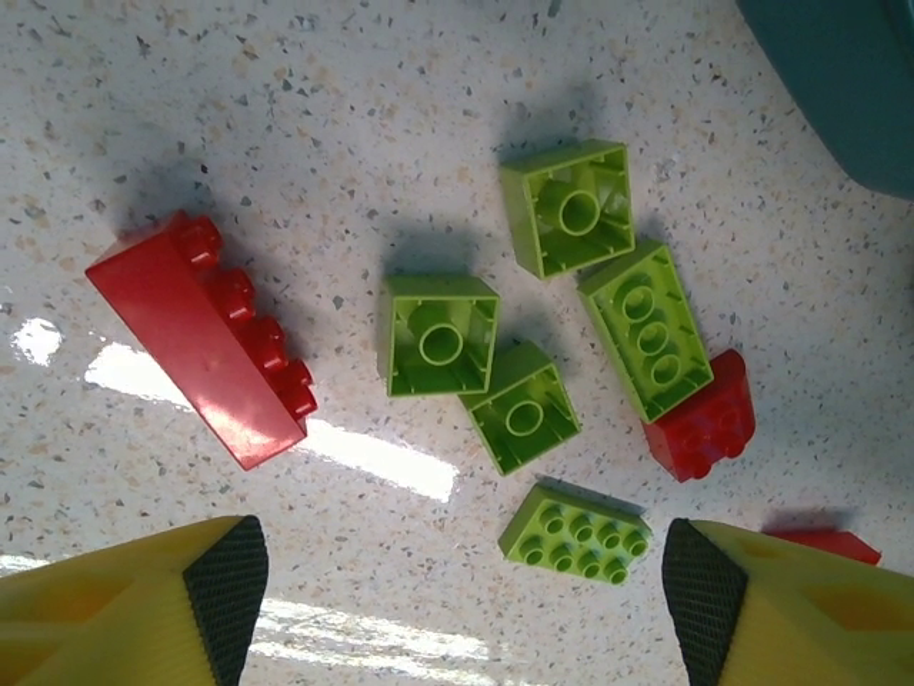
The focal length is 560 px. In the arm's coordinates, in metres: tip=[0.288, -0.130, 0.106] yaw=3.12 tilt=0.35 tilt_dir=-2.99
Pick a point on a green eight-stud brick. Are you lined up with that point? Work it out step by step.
Green eight-stud brick: at (560, 532)
Where the gripper would land: (368, 345)
Gap right in the picture ≈ 0.069 m
Gap up in the picture ≈ -0.089 m
Picture right, in the arm's axes = (cos(yaw), sin(yaw)) = (cos(3.12), sin(3.12)) = (-1.000, 0.022)
Picture up, in the arm's axes = (-sin(yaw), cos(yaw)) = (-0.022, -1.000)
Move = gap right × picture right + gap up × picture up = 0.069 × (-1.000, 0.022) + (-0.089) × (-0.022, -1.000) = (-0.067, 0.091) m
New position = tip + move = (0.288, -0.130) + (-0.067, 0.091) = (0.221, -0.039) m
Distance to move = √((-0.067)² + 0.091²) = 0.113 m
Lined up (within 0.02 m)? 0.113 ≥ 0.02, so no
